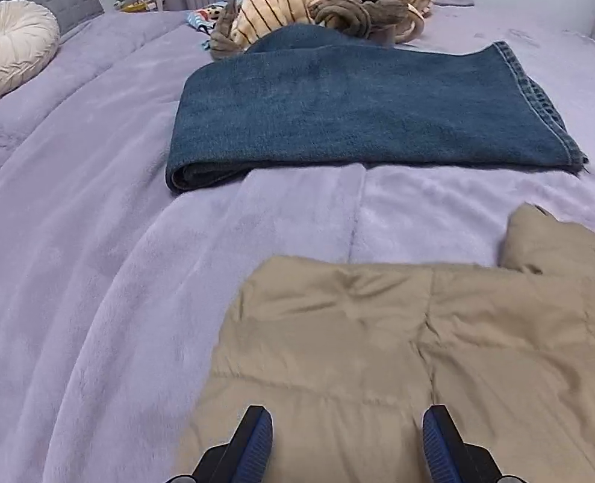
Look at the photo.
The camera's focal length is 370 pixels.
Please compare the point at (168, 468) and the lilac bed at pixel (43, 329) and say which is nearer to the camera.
the point at (168, 468)
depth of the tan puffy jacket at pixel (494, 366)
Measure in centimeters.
13.4 centimeters
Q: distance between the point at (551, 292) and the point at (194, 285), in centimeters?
21.5 centimeters
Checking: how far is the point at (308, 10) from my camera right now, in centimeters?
43.5 centimeters
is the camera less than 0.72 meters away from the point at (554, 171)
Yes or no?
yes
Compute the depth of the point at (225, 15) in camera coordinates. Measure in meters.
0.573 meters
